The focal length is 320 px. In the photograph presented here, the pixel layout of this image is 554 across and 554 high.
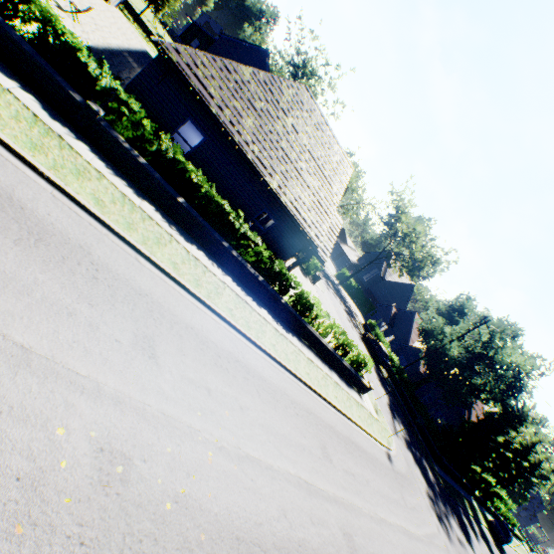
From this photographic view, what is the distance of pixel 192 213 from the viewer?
12.3 metres

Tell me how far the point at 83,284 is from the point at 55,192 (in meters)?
2.70

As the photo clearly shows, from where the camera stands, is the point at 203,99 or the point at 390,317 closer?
the point at 203,99

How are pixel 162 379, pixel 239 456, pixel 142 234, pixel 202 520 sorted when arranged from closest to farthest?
pixel 202 520
pixel 162 379
pixel 239 456
pixel 142 234

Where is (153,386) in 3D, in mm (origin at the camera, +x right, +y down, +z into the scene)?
(-2535, 2260, 6574)

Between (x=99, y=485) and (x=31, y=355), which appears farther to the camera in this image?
(x=31, y=355)

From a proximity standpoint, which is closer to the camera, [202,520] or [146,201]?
[202,520]

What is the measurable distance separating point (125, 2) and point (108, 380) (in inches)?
1660

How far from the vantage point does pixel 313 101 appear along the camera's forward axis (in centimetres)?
1809

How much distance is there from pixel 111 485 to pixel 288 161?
14758mm

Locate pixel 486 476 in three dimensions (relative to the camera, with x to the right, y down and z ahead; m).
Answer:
(24.66, 23.47, 35.72)

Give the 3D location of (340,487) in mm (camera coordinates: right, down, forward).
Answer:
(2201, 7267, 10642)

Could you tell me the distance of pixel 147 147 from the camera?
12318 mm

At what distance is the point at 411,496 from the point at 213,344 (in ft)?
50.5

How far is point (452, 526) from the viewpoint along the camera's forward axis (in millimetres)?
20269

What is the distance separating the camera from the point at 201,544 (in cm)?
531

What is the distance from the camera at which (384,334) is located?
53425mm

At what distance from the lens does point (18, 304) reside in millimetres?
5296

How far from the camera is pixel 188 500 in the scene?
5617 mm

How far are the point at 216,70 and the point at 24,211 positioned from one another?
1011cm

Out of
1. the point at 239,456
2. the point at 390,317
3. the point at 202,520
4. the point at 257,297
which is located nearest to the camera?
the point at 202,520

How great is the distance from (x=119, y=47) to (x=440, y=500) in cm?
3808

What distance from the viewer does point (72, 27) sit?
634 inches
